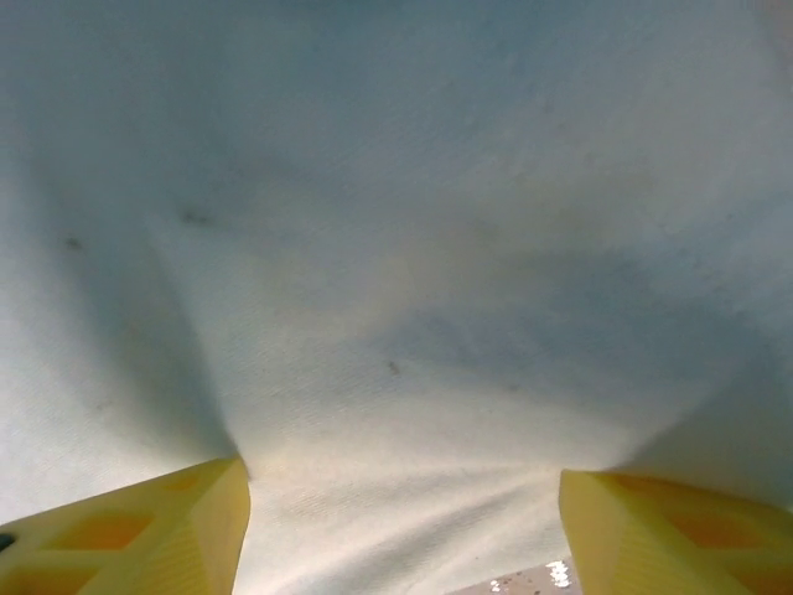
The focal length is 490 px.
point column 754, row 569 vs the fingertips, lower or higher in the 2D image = lower
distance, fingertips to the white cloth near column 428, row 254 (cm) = 5
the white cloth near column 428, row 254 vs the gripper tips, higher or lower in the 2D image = higher
